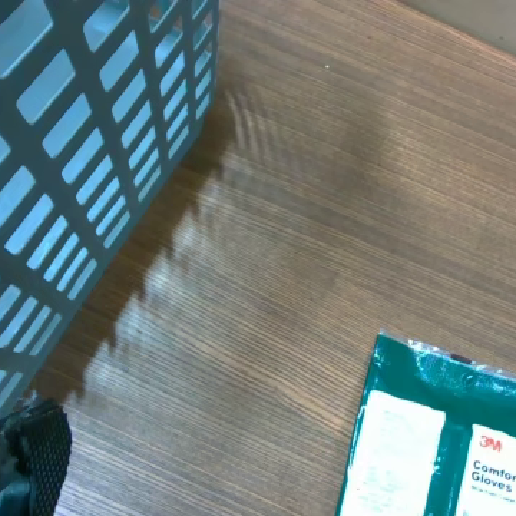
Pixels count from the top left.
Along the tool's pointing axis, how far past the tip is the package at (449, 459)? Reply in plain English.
Only counting the approach direction, the package at (449, 459) is forward of the fingertip plane by 14.2 centimeters.
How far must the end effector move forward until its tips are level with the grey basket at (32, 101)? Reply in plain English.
To be level with the grey basket at (32, 101), the gripper must still advance 9.4 centimeters.
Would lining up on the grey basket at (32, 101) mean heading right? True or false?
false
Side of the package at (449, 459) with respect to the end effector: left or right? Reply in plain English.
The package at (449, 459) is positioned to the gripper's right.
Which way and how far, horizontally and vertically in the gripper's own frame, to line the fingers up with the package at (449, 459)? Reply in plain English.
The alignment correction needed for the package at (449, 459) in the end effector's frame is 8.9 centimeters to the right and 17.7 centimeters down.
